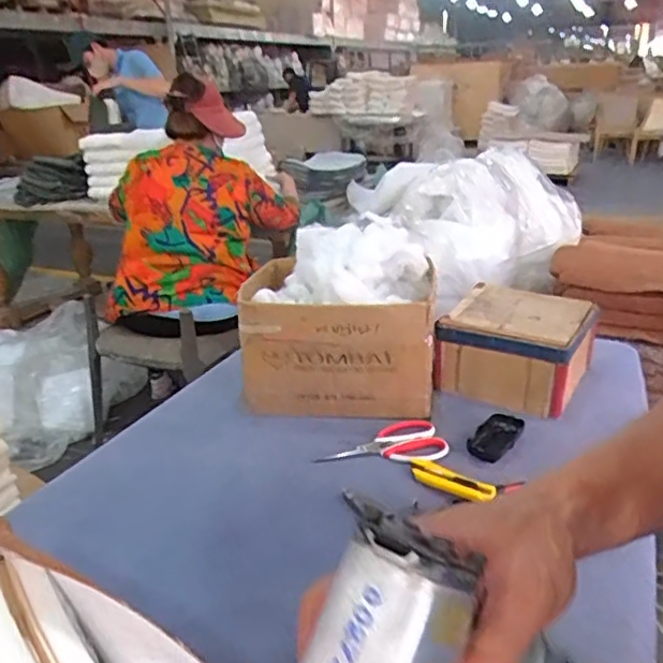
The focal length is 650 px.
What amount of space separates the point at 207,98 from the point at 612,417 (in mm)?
1672

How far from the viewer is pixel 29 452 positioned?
7.924 ft

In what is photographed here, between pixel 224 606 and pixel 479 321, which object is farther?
pixel 479 321

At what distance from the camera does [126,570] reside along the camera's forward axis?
76.6 cm

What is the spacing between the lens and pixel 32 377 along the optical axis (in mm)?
2661

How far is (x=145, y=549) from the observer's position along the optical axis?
801 millimetres

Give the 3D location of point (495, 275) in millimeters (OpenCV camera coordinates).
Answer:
(532, -183, 2129)

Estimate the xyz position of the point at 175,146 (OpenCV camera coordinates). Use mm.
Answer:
(-476, -565, 1996)

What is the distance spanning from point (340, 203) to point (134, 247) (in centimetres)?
96.1

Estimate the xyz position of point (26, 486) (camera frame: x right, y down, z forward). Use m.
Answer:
(-0.903, 0.458, 1.935)

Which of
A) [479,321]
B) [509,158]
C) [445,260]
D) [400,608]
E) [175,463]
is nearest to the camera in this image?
[400,608]

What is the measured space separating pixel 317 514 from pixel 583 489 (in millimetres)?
568

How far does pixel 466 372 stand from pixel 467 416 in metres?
0.074

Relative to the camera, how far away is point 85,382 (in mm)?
2648

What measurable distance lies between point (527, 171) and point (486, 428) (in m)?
1.793

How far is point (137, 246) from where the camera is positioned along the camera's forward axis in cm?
215.8

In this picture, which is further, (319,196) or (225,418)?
(319,196)

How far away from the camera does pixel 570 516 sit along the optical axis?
0.998 feet

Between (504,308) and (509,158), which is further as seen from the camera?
(509,158)

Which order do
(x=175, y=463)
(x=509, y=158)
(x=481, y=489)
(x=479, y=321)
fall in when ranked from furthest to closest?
(x=509, y=158), (x=479, y=321), (x=175, y=463), (x=481, y=489)

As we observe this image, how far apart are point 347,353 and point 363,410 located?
10.7 centimetres

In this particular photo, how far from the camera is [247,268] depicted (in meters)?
2.230

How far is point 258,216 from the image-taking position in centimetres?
217.2
